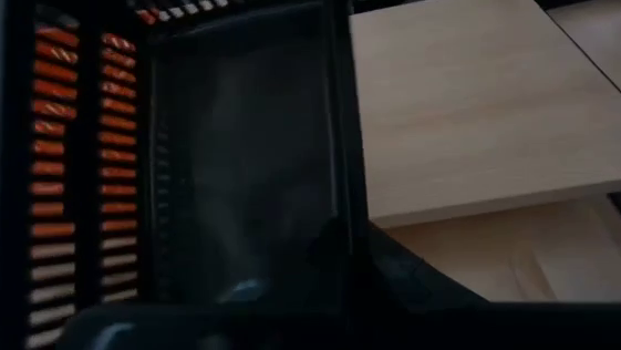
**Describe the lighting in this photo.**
Dim and shadowy.

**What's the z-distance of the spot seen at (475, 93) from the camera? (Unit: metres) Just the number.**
0.214

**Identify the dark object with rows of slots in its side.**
It is a black plastic basket.

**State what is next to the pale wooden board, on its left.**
A black basket is to the left of the pale wooden board.

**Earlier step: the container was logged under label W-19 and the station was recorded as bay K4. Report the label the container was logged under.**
The container was logged under label W-19.

